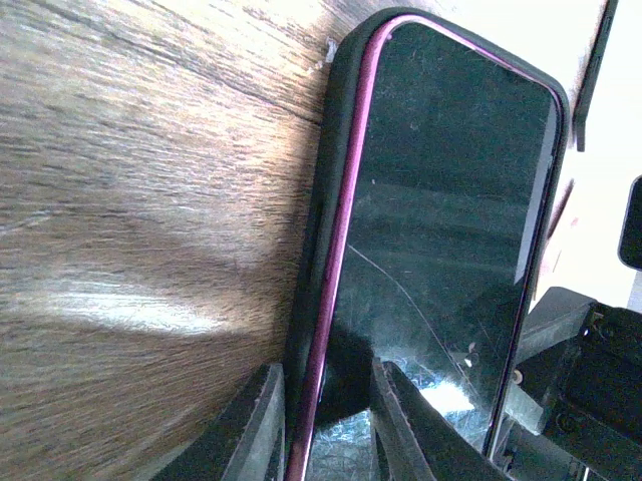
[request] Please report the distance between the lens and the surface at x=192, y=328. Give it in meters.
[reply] 0.076 m
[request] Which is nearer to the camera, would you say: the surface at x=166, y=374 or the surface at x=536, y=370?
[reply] the surface at x=166, y=374
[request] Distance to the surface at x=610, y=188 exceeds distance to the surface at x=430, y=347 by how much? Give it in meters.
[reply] 0.528 m
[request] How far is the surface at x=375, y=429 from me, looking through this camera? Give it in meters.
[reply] 0.088 m
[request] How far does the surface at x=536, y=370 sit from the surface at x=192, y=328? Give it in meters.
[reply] 0.161 m
